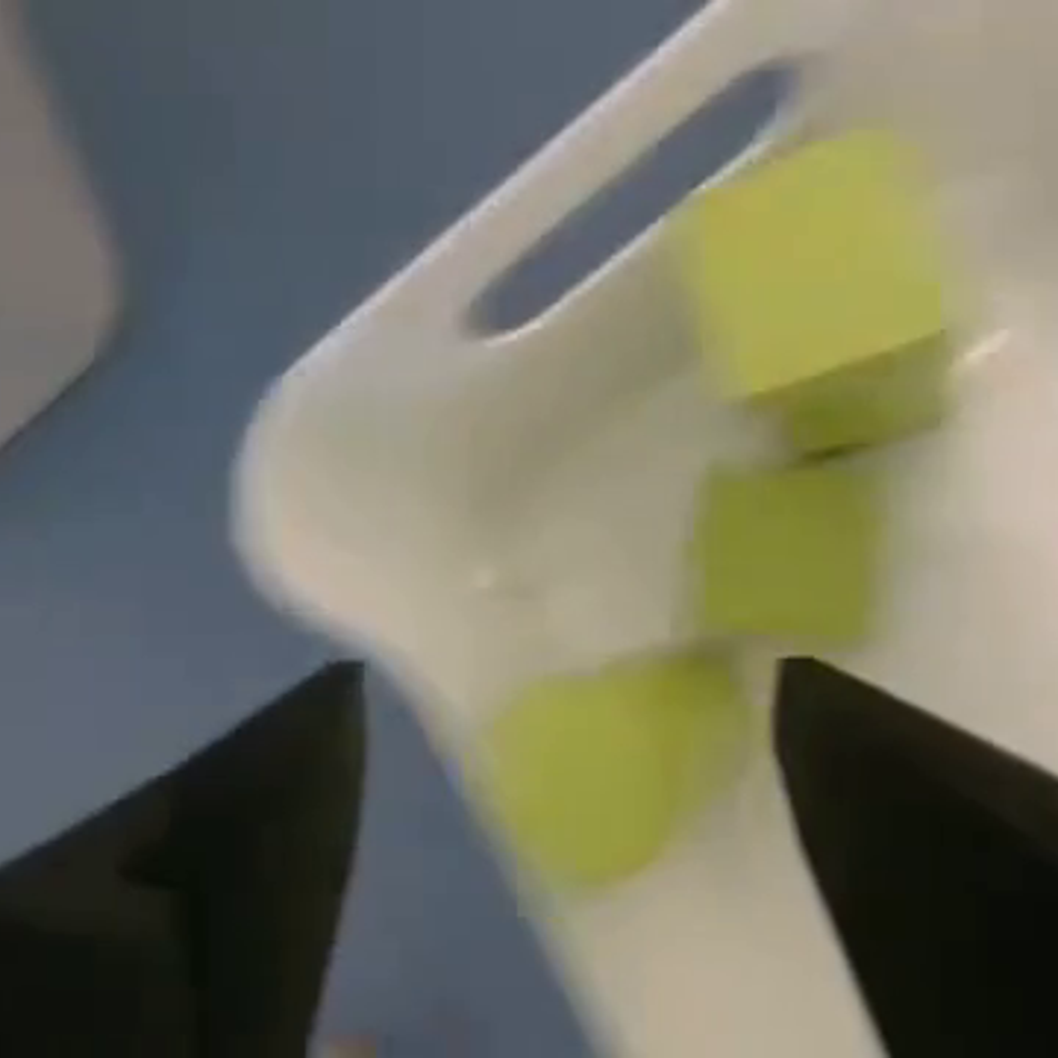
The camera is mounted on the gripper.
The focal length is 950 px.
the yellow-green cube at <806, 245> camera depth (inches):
4.8
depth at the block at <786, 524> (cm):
16.2
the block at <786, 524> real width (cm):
3.0
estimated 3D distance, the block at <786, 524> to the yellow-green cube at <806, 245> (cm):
5.5
